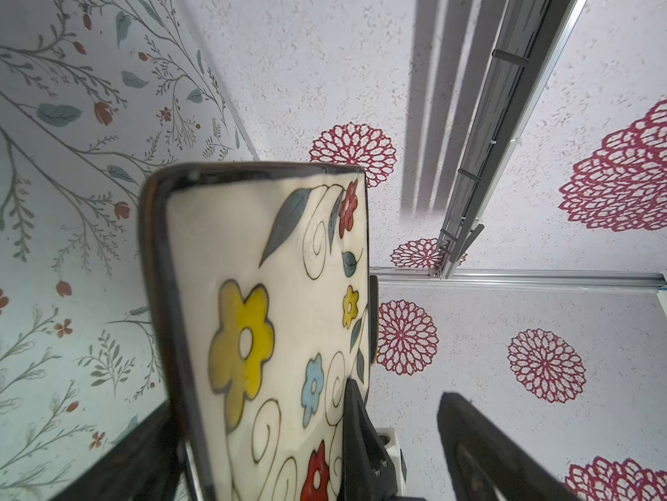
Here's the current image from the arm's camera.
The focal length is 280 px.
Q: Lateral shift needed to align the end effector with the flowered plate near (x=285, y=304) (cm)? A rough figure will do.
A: 1 centimetre to the left
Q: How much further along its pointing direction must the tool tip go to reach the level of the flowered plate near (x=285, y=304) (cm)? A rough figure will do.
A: 3 centimetres
